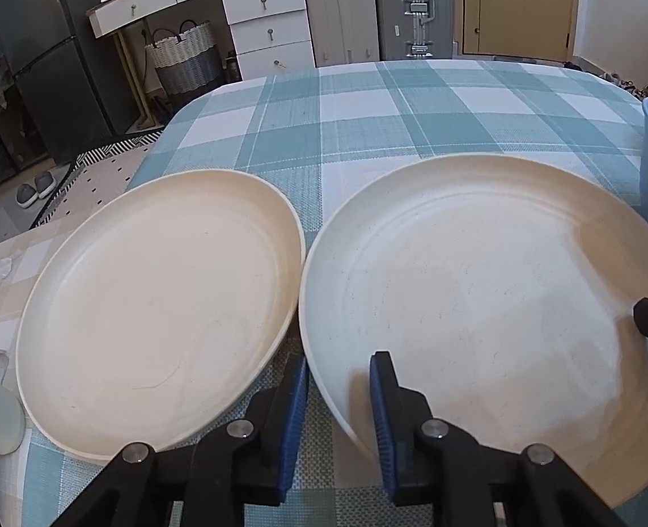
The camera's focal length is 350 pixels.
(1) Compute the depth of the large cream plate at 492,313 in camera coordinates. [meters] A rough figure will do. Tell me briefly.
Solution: Roughly 0.17 meters.
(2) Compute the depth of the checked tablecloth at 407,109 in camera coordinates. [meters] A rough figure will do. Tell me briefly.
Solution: Roughly 0.38 meters.
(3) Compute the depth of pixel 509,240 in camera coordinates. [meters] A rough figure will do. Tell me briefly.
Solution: Roughly 0.19 meters.
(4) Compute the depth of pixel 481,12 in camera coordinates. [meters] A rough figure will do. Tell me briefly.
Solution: Roughly 1.94 meters.
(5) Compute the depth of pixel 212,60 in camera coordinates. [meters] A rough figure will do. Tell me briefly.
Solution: Roughly 1.77 meters.
